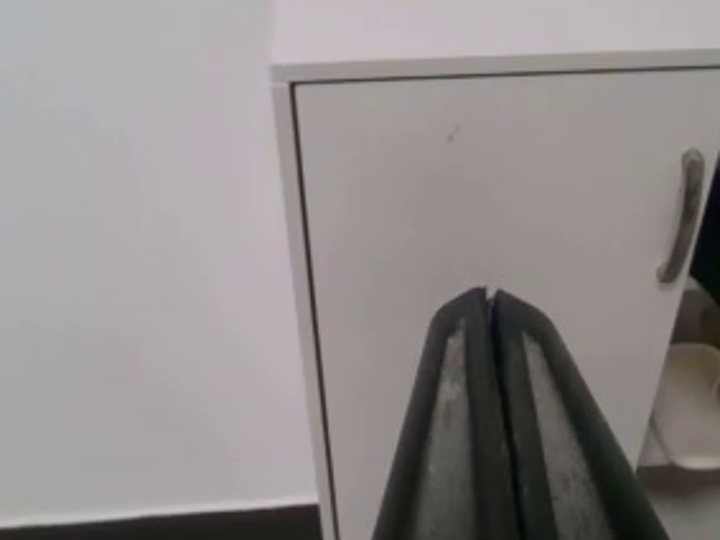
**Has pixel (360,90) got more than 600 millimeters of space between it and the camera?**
no

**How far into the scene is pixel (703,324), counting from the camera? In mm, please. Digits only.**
800

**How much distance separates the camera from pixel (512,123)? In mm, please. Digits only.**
427

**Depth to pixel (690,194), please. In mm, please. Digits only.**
456

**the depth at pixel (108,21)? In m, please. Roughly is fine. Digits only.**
0.66

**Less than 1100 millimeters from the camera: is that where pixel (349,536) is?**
yes

